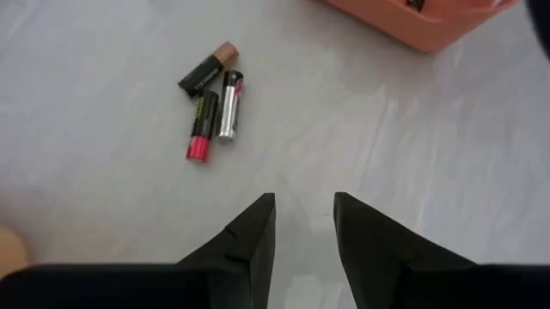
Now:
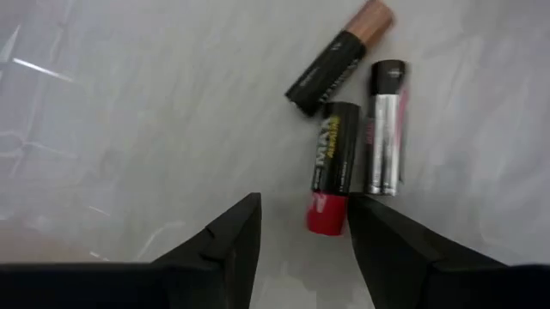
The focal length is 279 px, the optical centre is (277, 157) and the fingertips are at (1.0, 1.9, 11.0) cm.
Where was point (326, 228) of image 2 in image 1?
[196, 154]
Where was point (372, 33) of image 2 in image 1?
[226, 58]
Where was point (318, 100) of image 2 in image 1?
[194, 87]
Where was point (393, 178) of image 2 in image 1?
[230, 127]
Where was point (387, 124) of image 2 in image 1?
[229, 100]
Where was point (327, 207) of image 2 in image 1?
[195, 143]
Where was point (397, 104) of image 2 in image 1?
[234, 91]
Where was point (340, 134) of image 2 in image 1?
[204, 104]
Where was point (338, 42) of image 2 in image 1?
[207, 60]
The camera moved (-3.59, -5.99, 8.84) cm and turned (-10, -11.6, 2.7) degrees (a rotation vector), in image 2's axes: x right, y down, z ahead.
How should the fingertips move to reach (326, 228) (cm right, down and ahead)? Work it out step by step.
In image 1: (196, 154)
Lens distortion: small
With the camera's turn undone = (196, 154) rotated by (10, 11.6, -2.7) degrees = (253, 108)
Disparity in y = 108 − 228 = -120 px
Pixels from centre = 108 − 157 = -49 px
Depth = (focal length × move down − pixels from centre × move ahead) ÷ disparity = (279 × (-5.99) − (-49) × 8.84) ÷ (-120) = (-1671.21 − (-433.16)) ÷ (-120) = -1238.05 ÷ (-120) = 10.3 cm
Right of the camera = (x − centre x) × depth ÷ focal length = (326 − 277) × 10.3 ÷ 279 = 1.8 cm
Down from the camera = (y − centre y) × depth ÷ focal length = (228 − 157) × 10.3 ÷ 279 = 2.6 cm
From the fingertips = (right, down, depth) − fingertips = (1.8, 2.6, 10.3) − (1.0, 1.9, 11.0) = (0.8, 0.7, -0.7) cm
Between the fingers? yes
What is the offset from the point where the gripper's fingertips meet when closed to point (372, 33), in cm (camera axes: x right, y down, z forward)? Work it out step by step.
In image 1: (226, 58)
Lens distortion: small
With the camera's turn undone = (226, 58) rotated by (10, 11.6, -2.7) degrees = (275, 3)
Disparity in x = 275 − 372 = -97 px
Pixels from centre = 275 − 277 = -2 px
Depth = (focal length × move right − pixels from centre × move ahead) ÷ disparity = (279 × (-3.59) − (-2) × 8.84) ÷ (-97) = (-1001.61 − (-17.68)) ÷ (-97) = -983.93 ÷ (-97) = 10.1 cm
Right of the camera = (x − centre x) × depth ÷ focal length = (372 − 277) × 10.1 ÷ 279 = 3.4 cm
Down from the camera = (y − centre y) × depth ÷ focal length = (33 − 157) × 10.1 ÷ 279 = -4.5 cm
From the fingertips = (right, down, depth) − fingertips = (3.4, -4.5, 10.1) − (1.0, 1.9, 11.0) = (2.4, -6.4, -0.9) cm
Between the fingers? no
